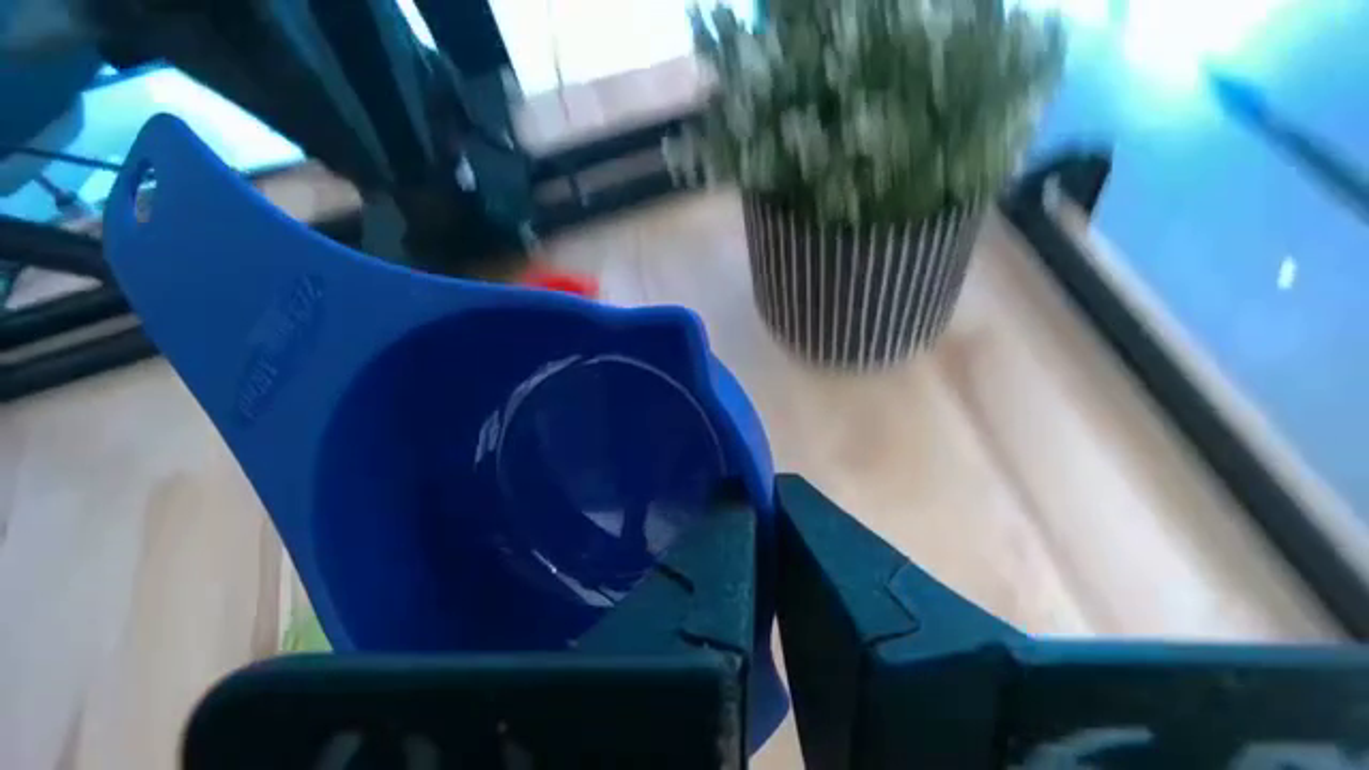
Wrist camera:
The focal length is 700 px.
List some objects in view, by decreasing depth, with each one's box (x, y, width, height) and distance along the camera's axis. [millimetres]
1. green object: [280, 605, 52, 47], 375 mm
2. green object: [667, 0, 396, 222], 279 mm
3. potted green plant: [667, 0, 396, 368], 272 mm

